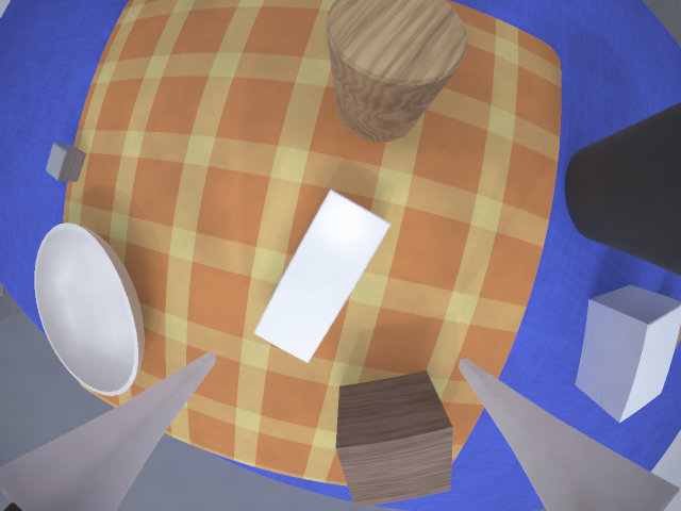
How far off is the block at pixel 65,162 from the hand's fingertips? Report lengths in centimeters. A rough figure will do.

21 cm

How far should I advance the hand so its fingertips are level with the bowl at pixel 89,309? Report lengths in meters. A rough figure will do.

0.04 m

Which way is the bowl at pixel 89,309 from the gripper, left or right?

left

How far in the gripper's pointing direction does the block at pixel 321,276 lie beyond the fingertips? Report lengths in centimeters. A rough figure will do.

1 cm

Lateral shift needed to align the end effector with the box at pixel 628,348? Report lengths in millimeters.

174 mm to the right

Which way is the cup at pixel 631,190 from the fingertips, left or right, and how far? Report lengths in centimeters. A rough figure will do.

13 cm to the right

